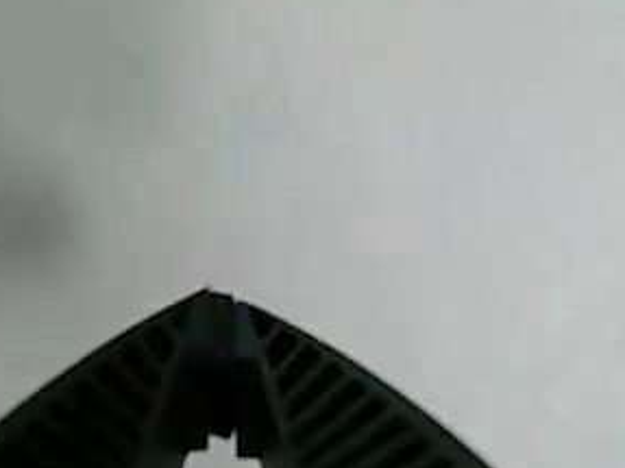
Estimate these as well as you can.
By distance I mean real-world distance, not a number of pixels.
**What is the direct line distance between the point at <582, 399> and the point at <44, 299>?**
89 mm

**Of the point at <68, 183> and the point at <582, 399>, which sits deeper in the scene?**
the point at <582, 399>

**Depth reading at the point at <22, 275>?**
148 mm

